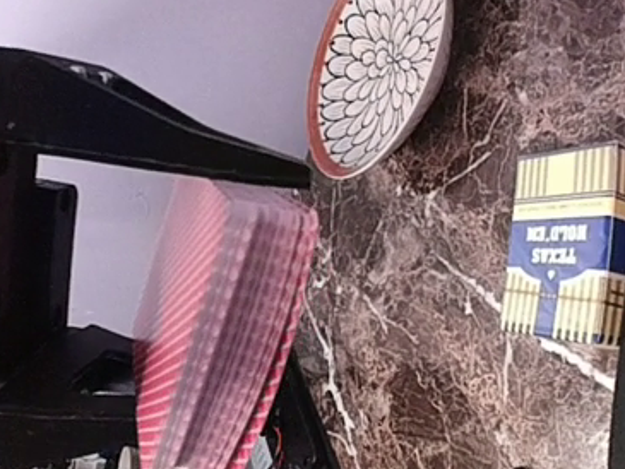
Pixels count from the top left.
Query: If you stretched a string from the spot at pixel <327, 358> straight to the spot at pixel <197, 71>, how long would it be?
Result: About 31.7 centimeters.
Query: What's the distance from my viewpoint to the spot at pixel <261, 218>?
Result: About 10.9 centimeters.
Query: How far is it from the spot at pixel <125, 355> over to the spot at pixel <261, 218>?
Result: About 9.4 centimeters.
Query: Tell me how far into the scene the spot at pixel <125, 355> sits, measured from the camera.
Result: About 17.8 centimeters.
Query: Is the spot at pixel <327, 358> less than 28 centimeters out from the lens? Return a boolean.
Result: False
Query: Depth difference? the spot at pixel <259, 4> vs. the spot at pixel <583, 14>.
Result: About 27.9 centimeters.
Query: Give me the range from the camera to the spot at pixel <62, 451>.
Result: About 13.7 centimeters.
